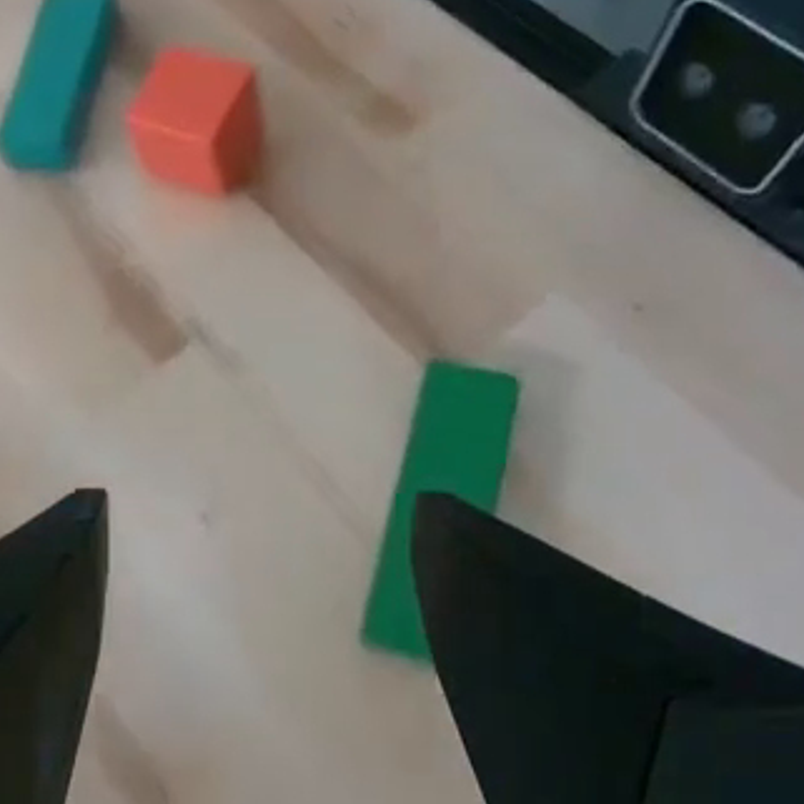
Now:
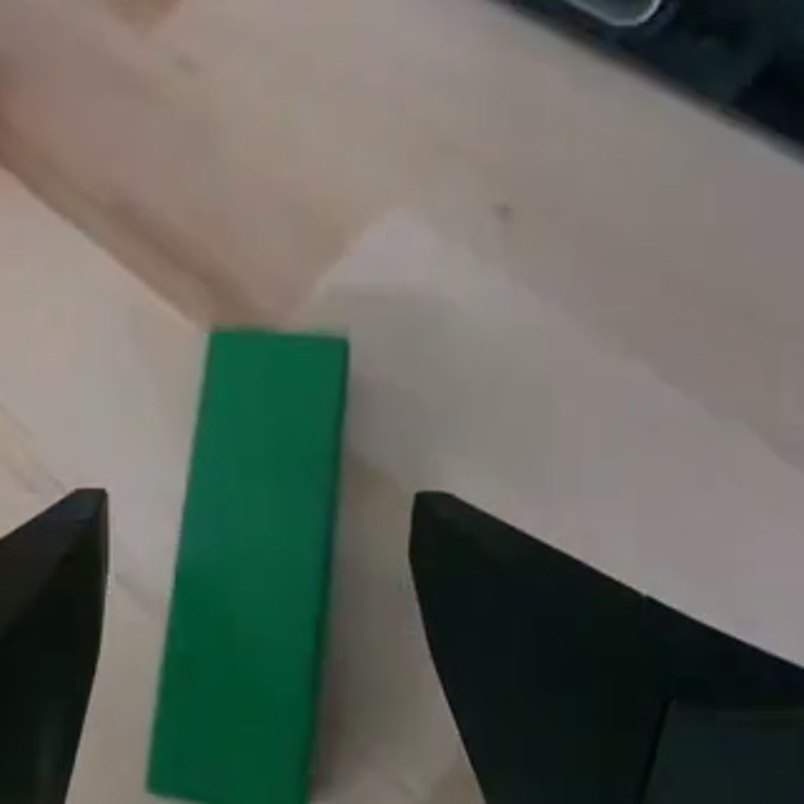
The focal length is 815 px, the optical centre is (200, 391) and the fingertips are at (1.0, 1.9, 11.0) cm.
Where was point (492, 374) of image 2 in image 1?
[617, 417]
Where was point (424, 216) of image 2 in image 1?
[581, 303]
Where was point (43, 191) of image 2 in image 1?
[307, 246]
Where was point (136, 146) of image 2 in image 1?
[376, 224]
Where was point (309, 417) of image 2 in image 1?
[493, 424]
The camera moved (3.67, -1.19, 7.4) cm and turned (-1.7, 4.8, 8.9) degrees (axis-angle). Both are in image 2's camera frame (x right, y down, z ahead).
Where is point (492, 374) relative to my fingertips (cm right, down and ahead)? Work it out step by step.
Match in image 1: (617, 417)
Lens distortion: small
Without the rotation = (617, 417) rotated by (1.7, -4.8, -8.9) degrees = (532, 335)
Shift in x = 532 − 492 = 40 px
Pixels from centre = 532 − 200 = 332 px
Depth = (focal length × move right − pixels from centre × move ahead) ÷ shift = (815 × 3.67 − 332 × 7.4) ÷ 40 = (2991.05 − 2456.8) ÷ 40 = 534.25 ÷ 40 = 13.4 cm
Right of the camera = (x − centre x) × depth ÷ focal length = (492 − 200) × 13.4 ÷ 815 = 4.8 cm
Down from the camera = (y − centre y) × depth ÷ focal length = (374 − 391) × 13.4 ÷ 815 = -0.3 cm
Offset = (right, down, depth) − fingertips = (4.8, -0.3, 13.4) − (1.0, 1.9, 11.0) = (3.8, -2.2, 2.4) cm
Between the fingers? no
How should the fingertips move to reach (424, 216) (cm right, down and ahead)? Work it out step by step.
Match in image 1: (581, 303)
Lens distortion: small
Without the rotation = (581, 303) rotated by (1.7, -4.8, -8.9) degrees = (483, 231)
Shift in x = 483 − 424 = 59 px
Pixels from centre = 483 − 200 = 283 px
Depth = (focal length × move right − pixels from centre × move ahead) ÷ shift = (815 × 3.67 − 283 × 7.4) ÷ 59 = (2991.05 − 2094.2) ÷ 59 = 896.85 ÷ 59 = 15.2 cm
Right of the camera = (x − centre x) × depth ÷ focal length = (424 − 200) × 15.2 ÷ 815 = 4.2 cm
Down from the camera = (y − centre y) × depth ÷ focal length = (216 − 391) × 15.2 ÷ 815 = -3.3 cm
Offset = (right, down, depth) − fingertips = (4.2, -3.3, 15.2) − (1.0, 1.9, 11.0) = (3.2, -5.2, 4.2) cm
Between the fingers? no
